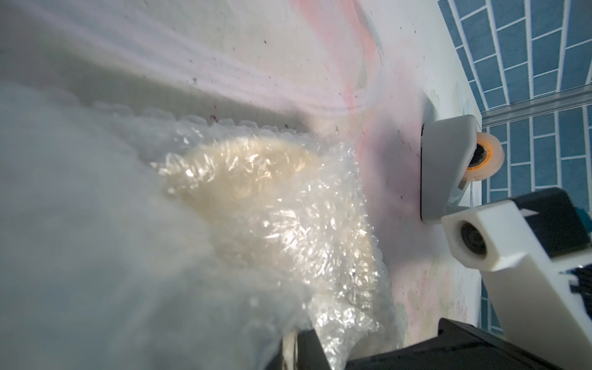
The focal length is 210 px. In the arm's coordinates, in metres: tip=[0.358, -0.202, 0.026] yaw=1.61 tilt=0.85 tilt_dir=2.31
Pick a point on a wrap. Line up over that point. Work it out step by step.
Wrap: pixel (320, 256)
Where the gripper would land: (291, 309)
Error right in the picture ≈ 0.020 m
Error up in the picture ≈ 0.019 m
Picture right, in the arm's axes = (cos(yaw), sin(yaw)) = (cos(1.61), sin(1.61)) = (-0.039, 0.999)
Picture up, in the arm's axes = (-sin(yaw), cos(yaw)) = (-0.999, -0.039)
Move = error right × picture right + error up × picture up = 0.020 × (-0.039, 0.999) + 0.019 × (-0.999, -0.039) = (-0.020, 0.019) m
Goal = tip + move = (0.358, -0.202) + (-0.020, 0.019) = (0.338, -0.183) m
Length of the move = √((-0.020)² + 0.019²) = 0.028 m
Lined up to begin with (within 0.02 m)? 0.028 ≥ 0.02, so no
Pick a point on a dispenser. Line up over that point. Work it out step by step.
Dispenser: pixel (445, 179)
Where the gripper would land: (291, 309)
Error right in the picture ≈ 0.212 m
Error up in the picture ≈ 0.069 m
Picture right, in the arm's axes = (cos(yaw), sin(yaw)) = (cos(1.61), sin(1.61)) = (-0.039, 0.999)
Picture up, in the arm's axes = (-sin(yaw), cos(yaw)) = (-0.999, -0.039)
Move = error right × picture right + error up × picture up = 0.212 × (-0.039, 0.999) + 0.069 × (-0.999, -0.039) = (-0.077, 0.209) m
Goal = tip + move = (0.358, -0.202) + (-0.077, 0.209) = (0.281, 0.007) m
Length of the move = √((-0.077)² + 0.209²) = 0.223 m
Lined up to begin with (within 0.02 m)? 0.223 ≥ 0.02, so no
